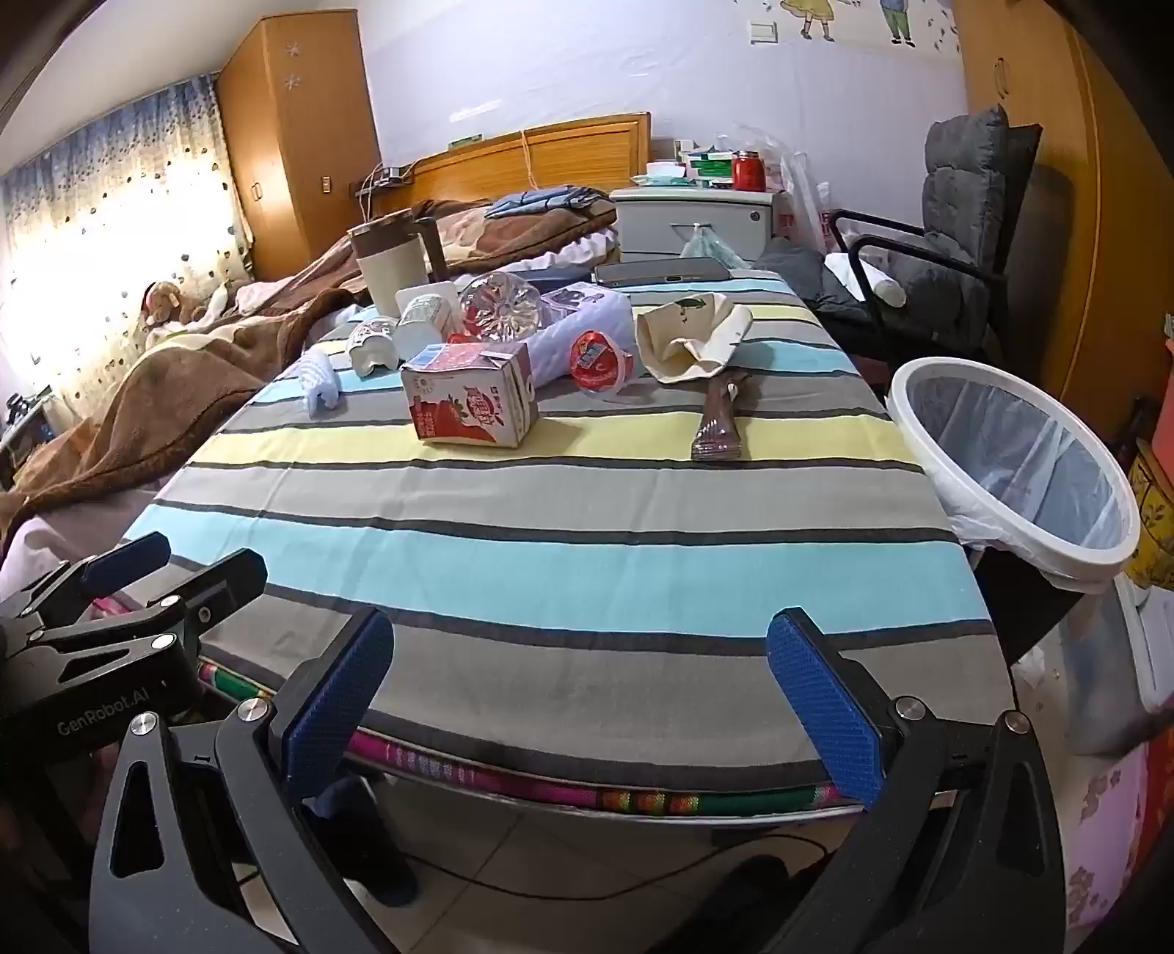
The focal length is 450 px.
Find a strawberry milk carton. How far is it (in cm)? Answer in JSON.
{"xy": [470, 401], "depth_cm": 24.2}
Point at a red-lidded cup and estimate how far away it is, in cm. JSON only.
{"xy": [599, 360], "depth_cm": 28.0}
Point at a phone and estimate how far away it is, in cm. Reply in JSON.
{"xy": [661, 272], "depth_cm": 48.7}
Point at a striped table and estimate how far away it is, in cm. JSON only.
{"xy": [588, 529], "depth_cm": 19.7}
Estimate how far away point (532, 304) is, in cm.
29.5
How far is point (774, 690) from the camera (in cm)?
12.8
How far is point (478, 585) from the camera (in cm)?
17.9
